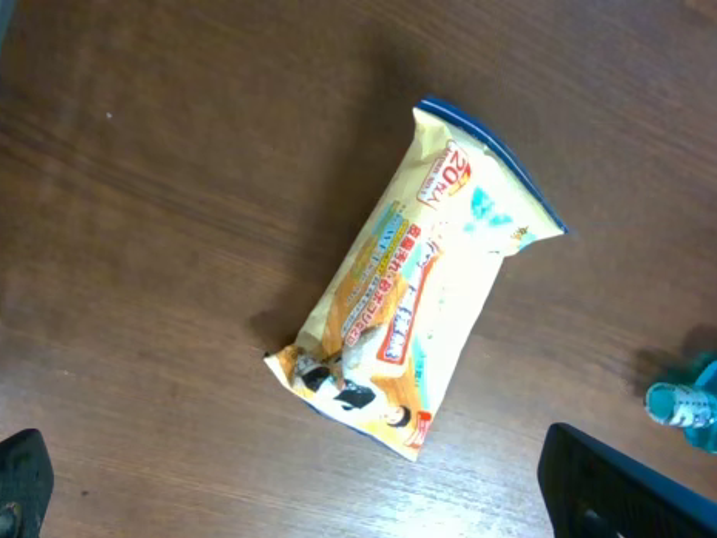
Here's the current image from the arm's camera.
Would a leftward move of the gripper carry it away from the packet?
yes
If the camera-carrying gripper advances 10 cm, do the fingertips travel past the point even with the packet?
no
